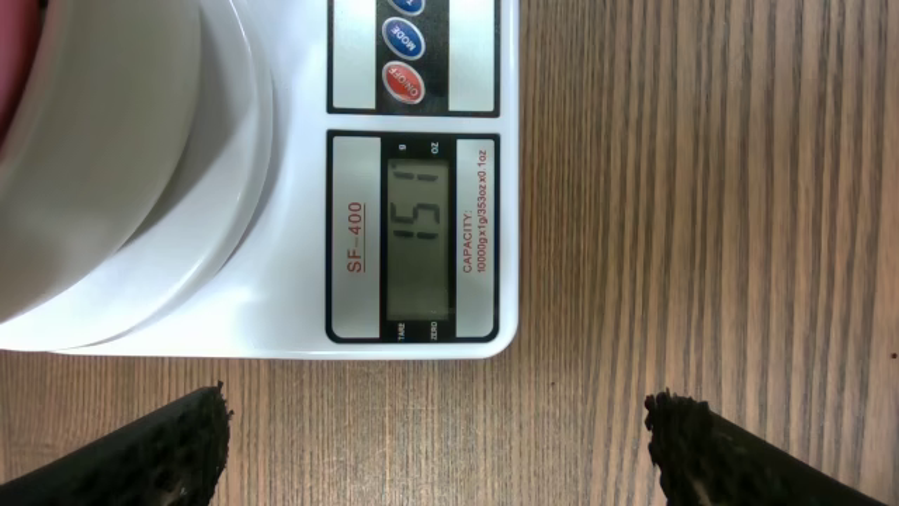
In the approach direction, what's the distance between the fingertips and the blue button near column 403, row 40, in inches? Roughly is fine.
4 inches.
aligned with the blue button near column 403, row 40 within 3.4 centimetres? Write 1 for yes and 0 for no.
0
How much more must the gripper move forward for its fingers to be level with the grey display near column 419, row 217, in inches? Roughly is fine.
3 inches.
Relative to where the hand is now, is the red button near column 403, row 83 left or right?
Left.
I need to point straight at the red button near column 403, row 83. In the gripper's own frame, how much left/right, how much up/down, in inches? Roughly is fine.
Shift 1 inch left and 2 inches up.
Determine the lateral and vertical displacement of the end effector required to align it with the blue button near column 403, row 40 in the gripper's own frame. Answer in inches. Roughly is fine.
Left by 1 inch and up by 3 inches.
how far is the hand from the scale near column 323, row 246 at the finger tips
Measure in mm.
73 millimetres.
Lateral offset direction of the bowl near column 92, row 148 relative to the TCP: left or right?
Left.
